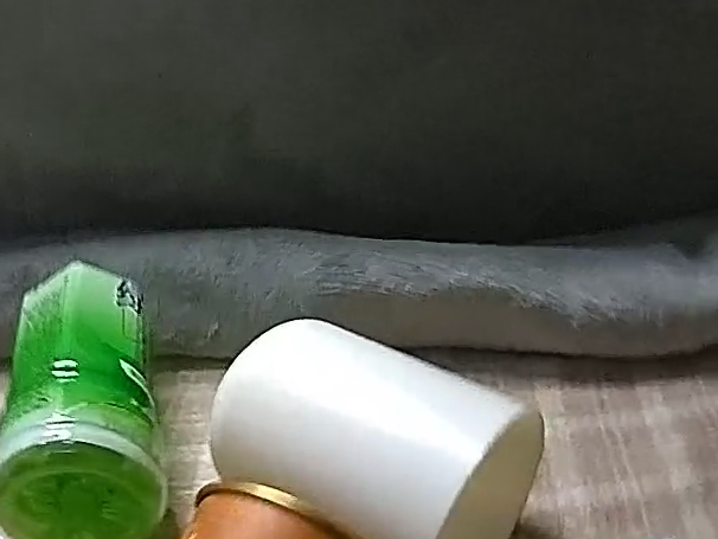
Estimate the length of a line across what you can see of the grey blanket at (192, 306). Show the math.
True size ≈ 5.8 cm
Opposite edges: (191, 234), (194, 357)
Size in pixels = √((194 - 191)² + (357 - 234)²) = 123 px
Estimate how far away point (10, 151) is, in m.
0.340
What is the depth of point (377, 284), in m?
0.313
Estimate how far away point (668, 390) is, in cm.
30.0
